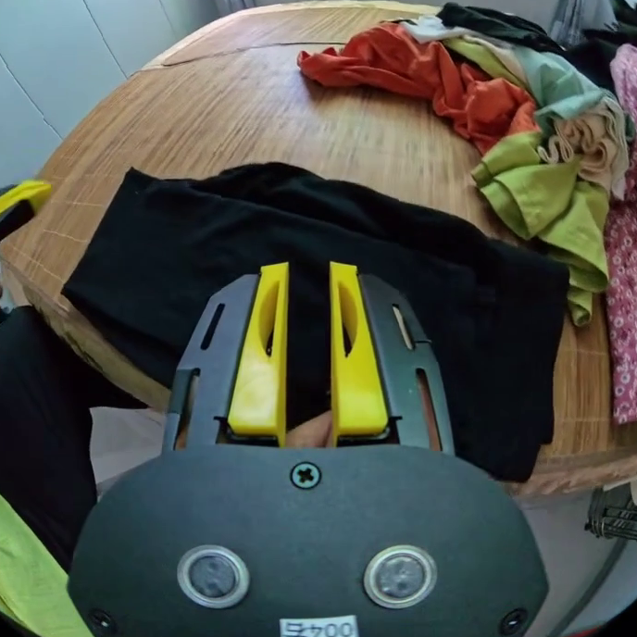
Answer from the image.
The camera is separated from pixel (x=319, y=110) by 46.5 centimetres.
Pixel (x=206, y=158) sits 45.3 centimetres from the camera.
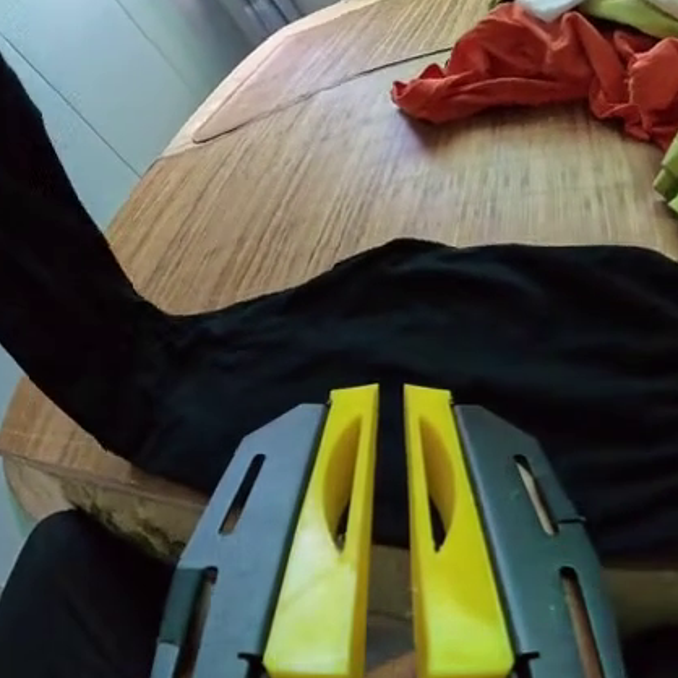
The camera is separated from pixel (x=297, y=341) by 59.6 centimetres.
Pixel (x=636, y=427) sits 32.3 centimetres from the camera.
